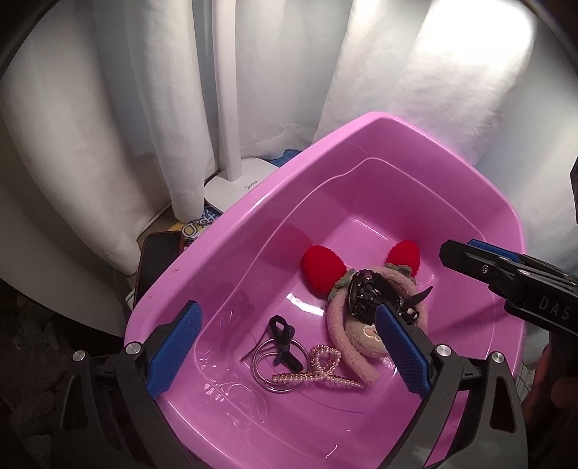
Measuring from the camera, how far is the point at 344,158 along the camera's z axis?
8.21 inches

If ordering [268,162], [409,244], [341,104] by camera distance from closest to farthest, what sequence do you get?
[341,104], [409,244], [268,162]

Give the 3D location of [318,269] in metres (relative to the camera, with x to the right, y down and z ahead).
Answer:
(0.038, 0.036, 0.281)

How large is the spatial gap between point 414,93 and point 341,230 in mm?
236

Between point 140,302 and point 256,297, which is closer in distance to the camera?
point 140,302

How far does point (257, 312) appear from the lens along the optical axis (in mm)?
244

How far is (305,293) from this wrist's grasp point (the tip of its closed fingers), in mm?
168

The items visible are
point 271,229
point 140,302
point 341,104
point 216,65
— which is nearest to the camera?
point 140,302

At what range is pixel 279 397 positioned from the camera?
0.731ft

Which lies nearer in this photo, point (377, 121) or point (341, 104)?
point (377, 121)

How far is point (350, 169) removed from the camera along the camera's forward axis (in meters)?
0.24

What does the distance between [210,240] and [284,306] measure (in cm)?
19.0

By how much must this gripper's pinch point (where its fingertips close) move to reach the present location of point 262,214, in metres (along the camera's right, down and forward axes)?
(-0.017, -0.052, 0.009)

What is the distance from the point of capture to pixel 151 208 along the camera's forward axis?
0.33 meters

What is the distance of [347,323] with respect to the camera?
0.787 ft

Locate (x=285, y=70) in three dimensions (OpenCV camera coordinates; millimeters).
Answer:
(-5, -263, 267)

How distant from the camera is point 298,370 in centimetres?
23.1

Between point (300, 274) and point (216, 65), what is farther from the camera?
point (300, 274)

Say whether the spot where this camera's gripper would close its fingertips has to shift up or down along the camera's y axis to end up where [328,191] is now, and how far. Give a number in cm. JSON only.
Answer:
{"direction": "up", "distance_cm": 8.8}

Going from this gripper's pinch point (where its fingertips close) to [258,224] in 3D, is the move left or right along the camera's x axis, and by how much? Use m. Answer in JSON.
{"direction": "left", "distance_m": 0.020}

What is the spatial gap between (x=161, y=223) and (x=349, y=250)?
321 mm

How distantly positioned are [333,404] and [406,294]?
18.1 cm

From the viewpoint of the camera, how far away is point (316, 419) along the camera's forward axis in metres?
0.21

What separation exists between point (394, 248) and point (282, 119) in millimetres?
288

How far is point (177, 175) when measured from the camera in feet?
0.83

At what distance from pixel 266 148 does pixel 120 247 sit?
299 millimetres

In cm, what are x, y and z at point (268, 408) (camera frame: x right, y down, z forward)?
(-2.5, 20.4, 21.3)
